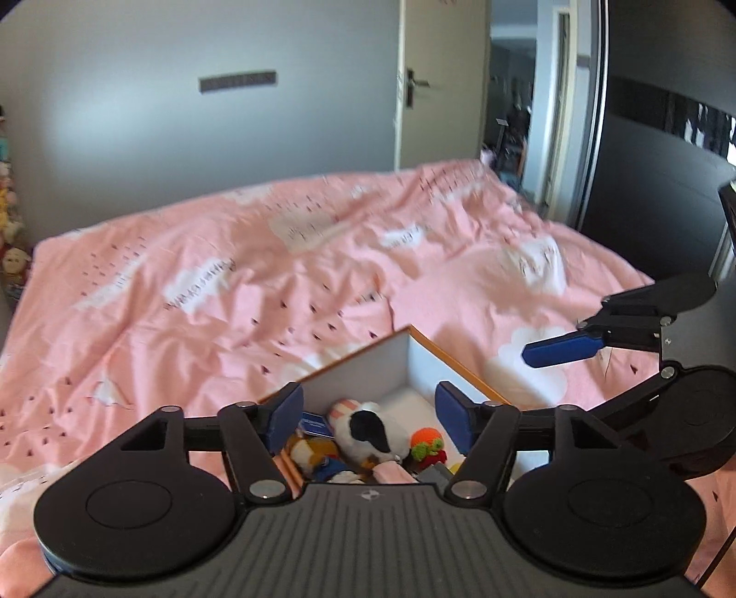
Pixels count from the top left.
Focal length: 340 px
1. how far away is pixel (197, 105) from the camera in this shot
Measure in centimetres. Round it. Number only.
122
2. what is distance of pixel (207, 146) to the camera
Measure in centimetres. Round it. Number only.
135
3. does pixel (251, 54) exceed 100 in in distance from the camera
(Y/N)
N.
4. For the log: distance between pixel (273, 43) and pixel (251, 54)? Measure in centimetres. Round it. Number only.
12
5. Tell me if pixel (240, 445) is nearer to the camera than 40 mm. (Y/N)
N.
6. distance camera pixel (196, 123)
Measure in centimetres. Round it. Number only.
126
